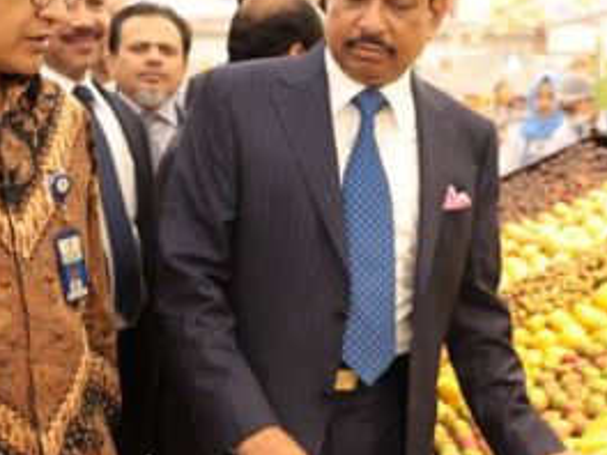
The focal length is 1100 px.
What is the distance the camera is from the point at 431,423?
6.92 ft

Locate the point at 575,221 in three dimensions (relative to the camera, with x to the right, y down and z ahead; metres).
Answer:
(1.15, -0.02, 4.66)

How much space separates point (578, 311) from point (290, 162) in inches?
74.0

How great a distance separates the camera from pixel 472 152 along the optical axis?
2185 mm

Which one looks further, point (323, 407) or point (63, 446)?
point (323, 407)

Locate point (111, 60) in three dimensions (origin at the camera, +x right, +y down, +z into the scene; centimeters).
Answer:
(-71, -61, 403)

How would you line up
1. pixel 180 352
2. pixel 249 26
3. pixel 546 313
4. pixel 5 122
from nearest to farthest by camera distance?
pixel 5 122 < pixel 180 352 < pixel 249 26 < pixel 546 313

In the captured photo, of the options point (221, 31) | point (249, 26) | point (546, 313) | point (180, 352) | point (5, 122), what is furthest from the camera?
point (221, 31)

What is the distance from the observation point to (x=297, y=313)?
1991 mm

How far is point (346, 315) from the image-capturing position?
1980 millimetres

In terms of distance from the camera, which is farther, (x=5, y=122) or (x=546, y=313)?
(x=546, y=313)

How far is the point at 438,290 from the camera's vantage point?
2.06 meters

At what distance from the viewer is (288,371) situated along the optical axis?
6.54 feet

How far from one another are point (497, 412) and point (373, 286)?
0.47 metres

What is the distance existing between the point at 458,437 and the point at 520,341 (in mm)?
663

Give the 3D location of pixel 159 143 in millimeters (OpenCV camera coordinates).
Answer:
(-492, -287, 3749)

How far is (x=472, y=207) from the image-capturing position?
7.19ft

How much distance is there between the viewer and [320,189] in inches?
78.3

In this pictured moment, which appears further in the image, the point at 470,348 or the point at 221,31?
the point at 221,31

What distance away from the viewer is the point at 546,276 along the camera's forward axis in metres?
4.01

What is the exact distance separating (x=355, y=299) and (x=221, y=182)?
327 millimetres

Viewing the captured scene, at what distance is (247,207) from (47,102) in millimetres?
440

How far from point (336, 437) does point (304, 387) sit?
0.13 metres
